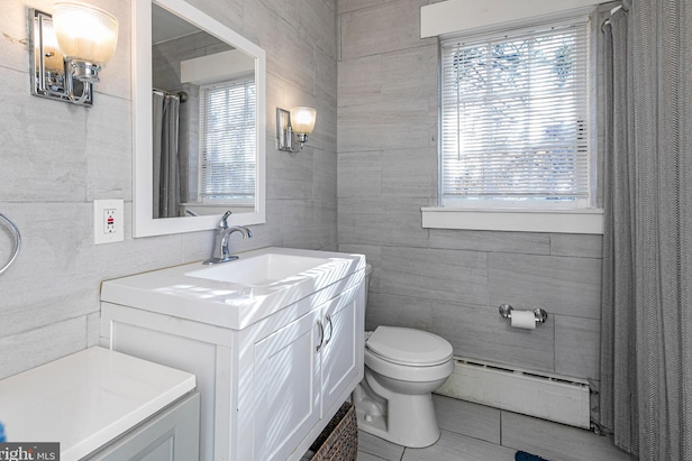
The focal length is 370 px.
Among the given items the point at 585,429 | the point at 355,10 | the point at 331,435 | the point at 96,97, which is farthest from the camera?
the point at 355,10

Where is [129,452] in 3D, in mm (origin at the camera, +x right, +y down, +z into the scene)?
(-407, 418, 692)

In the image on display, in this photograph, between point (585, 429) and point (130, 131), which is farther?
point (585, 429)

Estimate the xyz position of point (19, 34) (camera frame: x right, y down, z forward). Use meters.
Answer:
(-0.81, -0.49, 0.90)

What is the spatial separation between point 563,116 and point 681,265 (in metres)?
1.04

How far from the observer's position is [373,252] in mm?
2457

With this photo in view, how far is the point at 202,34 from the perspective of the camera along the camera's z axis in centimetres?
143

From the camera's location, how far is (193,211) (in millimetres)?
1436

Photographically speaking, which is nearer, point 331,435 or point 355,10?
point 331,435

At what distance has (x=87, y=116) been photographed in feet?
3.45

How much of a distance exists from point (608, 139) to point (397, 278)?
53.4 inches

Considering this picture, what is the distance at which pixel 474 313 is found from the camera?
2204 millimetres

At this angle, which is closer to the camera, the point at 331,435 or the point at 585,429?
the point at 331,435

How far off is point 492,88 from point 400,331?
151 centimetres

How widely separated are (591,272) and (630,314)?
28 centimetres

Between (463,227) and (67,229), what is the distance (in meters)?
1.88

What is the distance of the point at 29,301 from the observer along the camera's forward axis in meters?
0.93

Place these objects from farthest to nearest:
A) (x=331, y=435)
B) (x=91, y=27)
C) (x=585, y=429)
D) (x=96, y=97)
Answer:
(x=585, y=429)
(x=331, y=435)
(x=96, y=97)
(x=91, y=27)

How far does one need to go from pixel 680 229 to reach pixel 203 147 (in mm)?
1799

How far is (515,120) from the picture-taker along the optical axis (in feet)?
6.95

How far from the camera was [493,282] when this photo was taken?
2155mm

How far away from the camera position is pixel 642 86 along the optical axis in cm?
158

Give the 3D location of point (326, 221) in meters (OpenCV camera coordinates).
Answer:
(-0.13, -0.06, 2.43)
